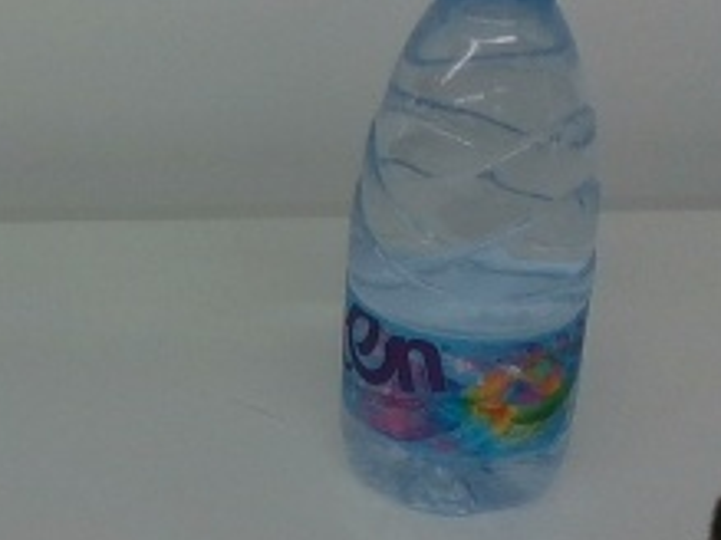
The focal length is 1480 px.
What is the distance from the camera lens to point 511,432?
15.83 inches

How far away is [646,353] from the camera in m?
0.531

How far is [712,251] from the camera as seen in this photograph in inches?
23.70

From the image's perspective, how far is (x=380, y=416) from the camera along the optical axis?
0.407 meters

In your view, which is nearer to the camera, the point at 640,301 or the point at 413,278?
the point at 413,278

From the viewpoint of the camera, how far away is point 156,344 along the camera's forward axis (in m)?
0.516

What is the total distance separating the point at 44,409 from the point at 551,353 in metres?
0.169

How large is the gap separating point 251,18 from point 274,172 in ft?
0.237

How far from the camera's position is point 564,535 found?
436 millimetres

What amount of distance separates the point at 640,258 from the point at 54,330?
22.5 centimetres

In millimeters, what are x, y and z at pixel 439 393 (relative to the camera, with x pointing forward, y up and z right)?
(394, -32, 20)

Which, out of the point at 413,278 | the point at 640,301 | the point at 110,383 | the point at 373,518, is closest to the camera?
the point at 413,278

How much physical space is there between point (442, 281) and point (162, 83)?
0.926 feet

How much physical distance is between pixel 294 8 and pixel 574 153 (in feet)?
0.869

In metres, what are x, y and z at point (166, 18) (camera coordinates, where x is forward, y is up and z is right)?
(0.623, 0.106, -0.081)

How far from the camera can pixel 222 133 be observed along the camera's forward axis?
65.1 centimetres

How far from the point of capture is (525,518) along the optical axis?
0.443 metres

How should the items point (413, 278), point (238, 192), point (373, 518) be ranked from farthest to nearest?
1. point (238, 192)
2. point (373, 518)
3. point (413, 278)

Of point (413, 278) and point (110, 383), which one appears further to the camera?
point (110, 383)

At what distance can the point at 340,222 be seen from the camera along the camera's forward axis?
61.4 centimetres

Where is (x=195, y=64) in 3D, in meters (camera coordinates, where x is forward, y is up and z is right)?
(0.635, 0.088, -0.069)

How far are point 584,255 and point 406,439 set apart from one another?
6.6 centimetres
